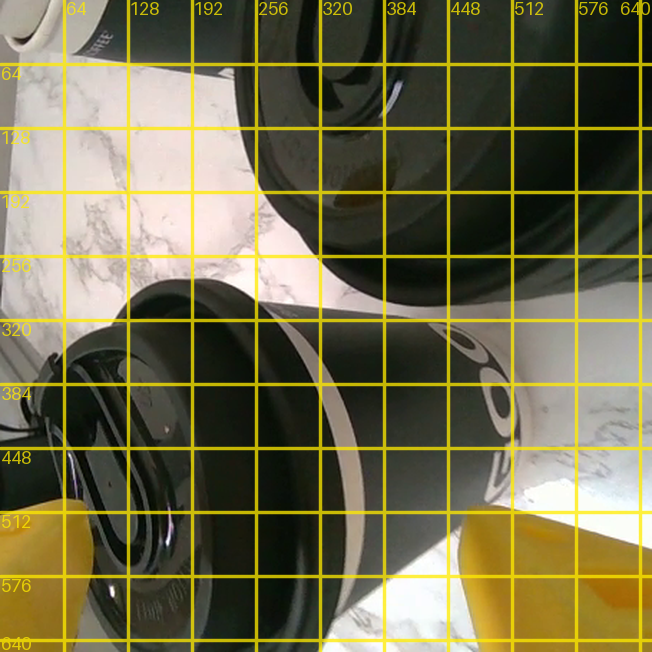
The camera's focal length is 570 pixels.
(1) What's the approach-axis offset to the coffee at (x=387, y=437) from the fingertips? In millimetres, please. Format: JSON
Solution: {"result_mm": 23}
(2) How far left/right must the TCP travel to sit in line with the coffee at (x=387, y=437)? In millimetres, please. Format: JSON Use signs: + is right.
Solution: {"right_mm": 22}
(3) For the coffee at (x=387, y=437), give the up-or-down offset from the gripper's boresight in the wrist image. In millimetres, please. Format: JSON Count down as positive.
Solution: {"down_mm": -2}
